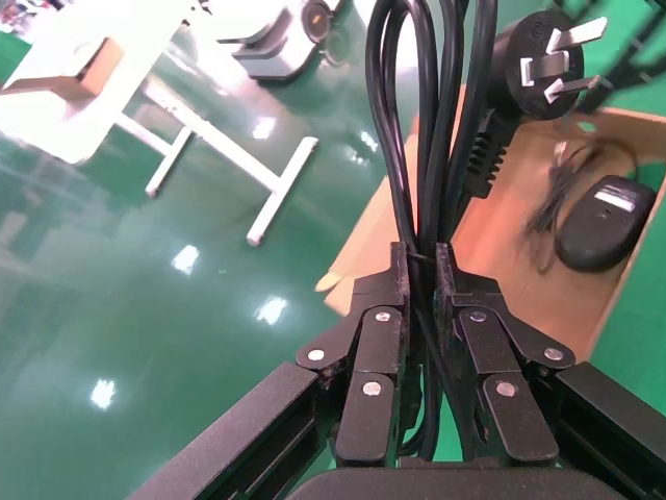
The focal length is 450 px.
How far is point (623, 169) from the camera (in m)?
0.432
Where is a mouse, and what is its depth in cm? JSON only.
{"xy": [603, 207], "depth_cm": 40.5}
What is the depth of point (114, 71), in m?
1.342
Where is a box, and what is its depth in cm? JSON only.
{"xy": [575, 301], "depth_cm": 40.3}
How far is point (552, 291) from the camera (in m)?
0.418
